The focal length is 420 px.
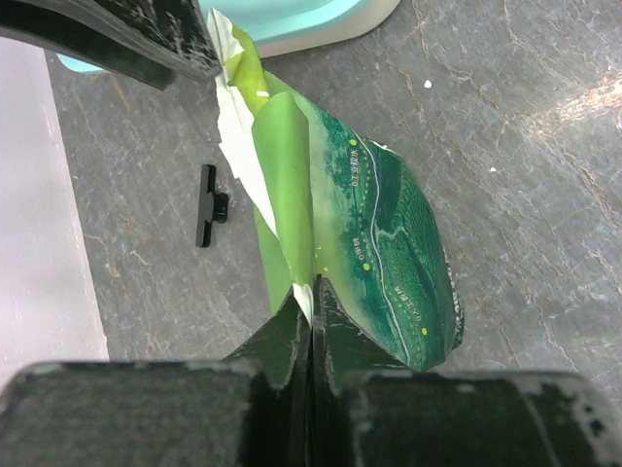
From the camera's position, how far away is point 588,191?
31.9cm

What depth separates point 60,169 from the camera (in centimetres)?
67.1

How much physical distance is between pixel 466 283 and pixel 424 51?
0.21 meters

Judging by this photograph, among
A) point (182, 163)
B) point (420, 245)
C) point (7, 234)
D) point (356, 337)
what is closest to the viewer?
point (356, 337)

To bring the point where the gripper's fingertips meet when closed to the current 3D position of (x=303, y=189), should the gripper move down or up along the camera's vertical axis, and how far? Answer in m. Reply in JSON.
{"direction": "up", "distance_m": 0.034}

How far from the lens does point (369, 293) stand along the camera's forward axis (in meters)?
0.25

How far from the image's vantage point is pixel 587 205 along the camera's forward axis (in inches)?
12.57

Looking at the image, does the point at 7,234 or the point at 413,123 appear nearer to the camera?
the point at 413,123

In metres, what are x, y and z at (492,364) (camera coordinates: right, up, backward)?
(0.156, -0.112, -0.356)

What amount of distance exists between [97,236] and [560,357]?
609mm

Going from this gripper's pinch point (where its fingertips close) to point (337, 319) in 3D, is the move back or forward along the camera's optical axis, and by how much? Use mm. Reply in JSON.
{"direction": "back", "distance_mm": 45}

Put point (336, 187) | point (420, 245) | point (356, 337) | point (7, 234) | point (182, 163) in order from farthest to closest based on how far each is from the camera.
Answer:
point (7, 234) > point (182, 163) > point (420, 245) > point (336, 187) > point (356, 337)

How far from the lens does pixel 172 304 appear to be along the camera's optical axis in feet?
1.82

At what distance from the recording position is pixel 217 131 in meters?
0.51

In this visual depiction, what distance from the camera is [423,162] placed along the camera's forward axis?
38.3cm

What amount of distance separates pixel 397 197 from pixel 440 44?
17.2 cm

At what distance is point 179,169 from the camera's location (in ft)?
1.78

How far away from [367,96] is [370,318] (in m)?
0.25

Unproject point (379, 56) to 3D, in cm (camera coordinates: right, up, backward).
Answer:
(6.6, 17.1, -40.3)

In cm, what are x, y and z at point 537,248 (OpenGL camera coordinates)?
(18.5, -1.2, -33.7)

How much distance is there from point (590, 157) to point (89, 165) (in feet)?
2.10

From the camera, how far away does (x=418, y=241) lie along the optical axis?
0.998ft

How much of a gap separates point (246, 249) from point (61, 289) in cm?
32.4

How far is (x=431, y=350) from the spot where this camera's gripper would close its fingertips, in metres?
0.16

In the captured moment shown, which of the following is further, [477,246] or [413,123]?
[413,123]

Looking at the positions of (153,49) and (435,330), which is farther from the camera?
(435,330)

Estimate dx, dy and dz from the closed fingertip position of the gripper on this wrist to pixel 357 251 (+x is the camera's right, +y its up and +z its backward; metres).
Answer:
(0.027, 0.008, -0.102)
